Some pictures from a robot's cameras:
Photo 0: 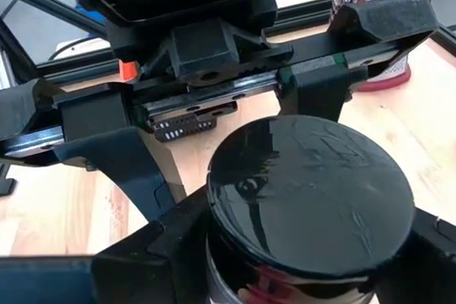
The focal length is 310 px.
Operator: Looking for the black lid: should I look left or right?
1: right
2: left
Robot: 1
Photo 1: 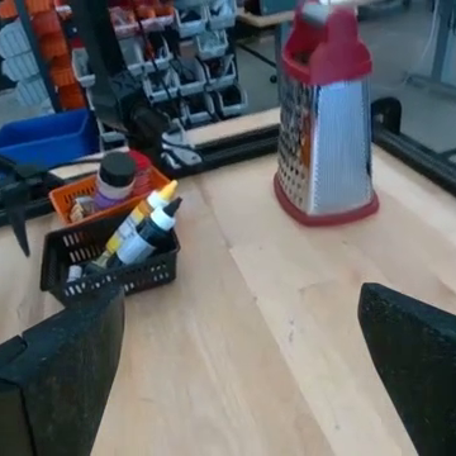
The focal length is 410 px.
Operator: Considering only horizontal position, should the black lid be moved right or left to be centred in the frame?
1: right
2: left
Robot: 1
